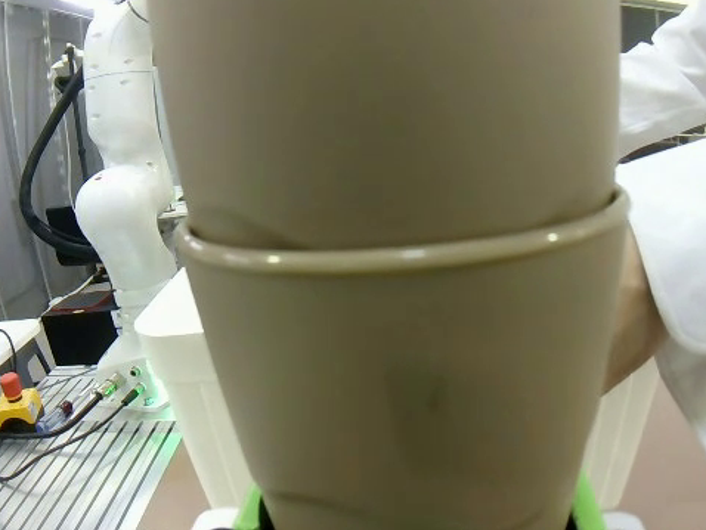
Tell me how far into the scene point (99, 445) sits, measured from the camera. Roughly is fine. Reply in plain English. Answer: Relative to the camera, point (99, 445) sits at a depth of 74 centimetres.
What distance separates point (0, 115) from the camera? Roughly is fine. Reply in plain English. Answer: From where the picture was taken, point (0, 115) is about 324 centimetres away.
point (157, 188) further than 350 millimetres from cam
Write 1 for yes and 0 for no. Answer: 1
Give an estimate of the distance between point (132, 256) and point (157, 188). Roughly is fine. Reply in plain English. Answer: distance from point (132, 256) to point (157, 188) is roughly 12 centimetres
